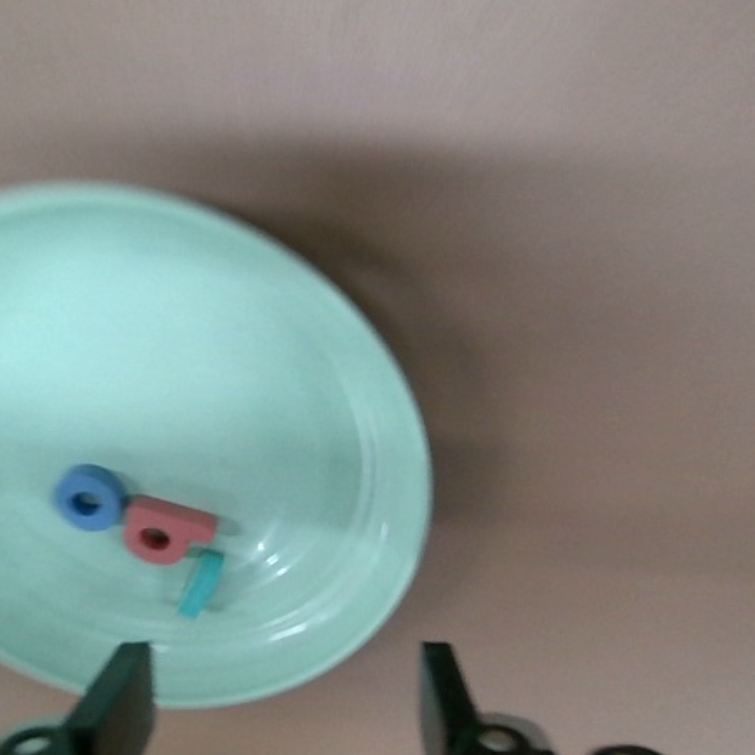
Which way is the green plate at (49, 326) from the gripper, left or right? left
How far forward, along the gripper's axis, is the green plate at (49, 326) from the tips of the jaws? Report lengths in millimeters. 69 millimeters
